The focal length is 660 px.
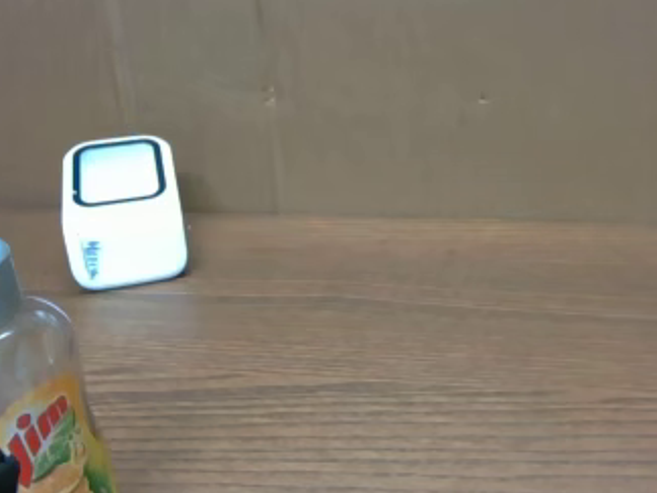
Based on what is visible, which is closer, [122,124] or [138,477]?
[138,477]

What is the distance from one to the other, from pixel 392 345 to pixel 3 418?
0.856ft

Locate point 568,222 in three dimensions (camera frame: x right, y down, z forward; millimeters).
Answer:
(226, -23, 606)

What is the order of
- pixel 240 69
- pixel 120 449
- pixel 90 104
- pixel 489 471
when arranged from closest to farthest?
pixel 489 471, pixel 120 449, pixel 240 69, pixel 90 104

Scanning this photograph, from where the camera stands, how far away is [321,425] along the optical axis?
378 millimetres

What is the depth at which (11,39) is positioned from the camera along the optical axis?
63.6 centimetres

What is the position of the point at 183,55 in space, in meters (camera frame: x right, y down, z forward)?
(-0.132, -0.175, 0.610)

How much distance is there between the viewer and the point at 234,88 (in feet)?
2.02

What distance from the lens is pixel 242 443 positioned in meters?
0.37

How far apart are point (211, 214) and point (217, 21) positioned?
18.7 centimetres

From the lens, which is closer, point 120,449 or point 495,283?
point 120,449

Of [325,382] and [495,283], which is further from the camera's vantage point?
[495,283]

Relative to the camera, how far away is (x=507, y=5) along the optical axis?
1.763 feet

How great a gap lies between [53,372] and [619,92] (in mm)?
497

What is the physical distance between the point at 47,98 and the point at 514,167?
17.87 inches

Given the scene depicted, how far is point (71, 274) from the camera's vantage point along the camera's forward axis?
562mm

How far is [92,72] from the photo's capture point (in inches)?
24.97

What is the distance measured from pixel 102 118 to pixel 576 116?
447 mm

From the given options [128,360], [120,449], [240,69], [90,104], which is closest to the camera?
[120,449]

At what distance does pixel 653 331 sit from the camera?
1.448 ft

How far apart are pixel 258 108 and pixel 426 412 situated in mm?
350

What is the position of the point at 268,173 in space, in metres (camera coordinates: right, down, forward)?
(-0.057, -0.071, 0.645)

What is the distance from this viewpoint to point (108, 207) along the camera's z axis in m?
0.52
